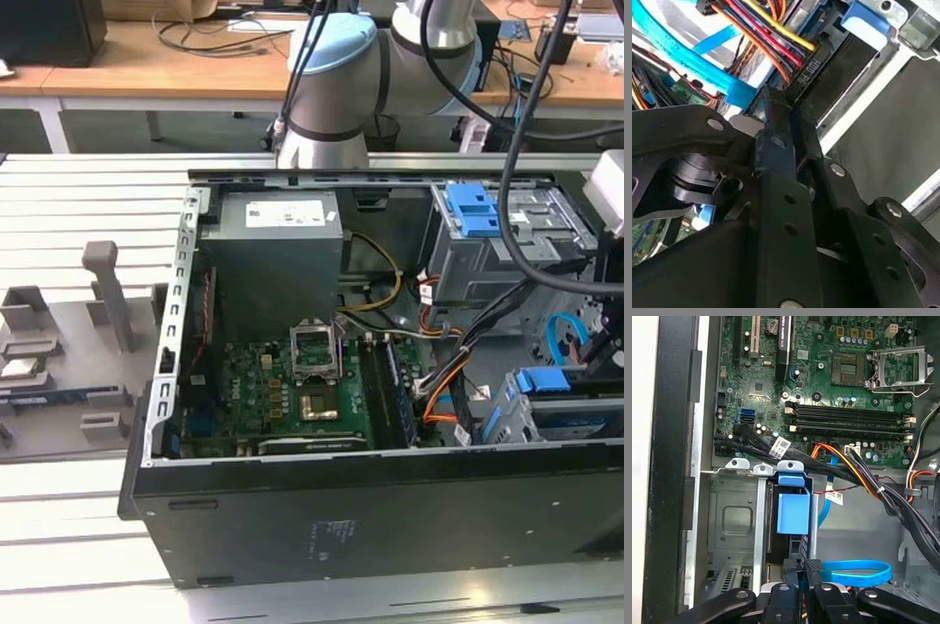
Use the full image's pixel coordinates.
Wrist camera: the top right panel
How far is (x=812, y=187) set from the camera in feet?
0.397

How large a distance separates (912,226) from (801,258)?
51 millimetres

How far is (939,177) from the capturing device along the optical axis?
6.50 inches

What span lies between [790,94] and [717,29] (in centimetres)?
16.6

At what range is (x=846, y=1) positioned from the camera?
14.2 centimetres

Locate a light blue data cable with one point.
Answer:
(665, 38)

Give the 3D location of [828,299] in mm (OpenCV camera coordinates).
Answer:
(8, 28, 80)

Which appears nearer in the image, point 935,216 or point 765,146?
point 765,146

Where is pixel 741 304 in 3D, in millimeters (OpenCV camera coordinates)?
(-7, 25, 68)

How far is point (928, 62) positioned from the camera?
0.263 meters

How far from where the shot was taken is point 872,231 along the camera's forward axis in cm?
9.7

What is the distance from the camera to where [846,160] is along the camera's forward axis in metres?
0.303

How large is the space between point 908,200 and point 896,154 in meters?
0.070

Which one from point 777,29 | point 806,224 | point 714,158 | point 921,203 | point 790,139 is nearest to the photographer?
point 806,224

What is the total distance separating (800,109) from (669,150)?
0.222ft

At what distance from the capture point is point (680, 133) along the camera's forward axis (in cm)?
9.9

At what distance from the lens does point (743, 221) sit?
8.9 cm

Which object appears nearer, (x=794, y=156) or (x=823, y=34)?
(x=794, y=156)
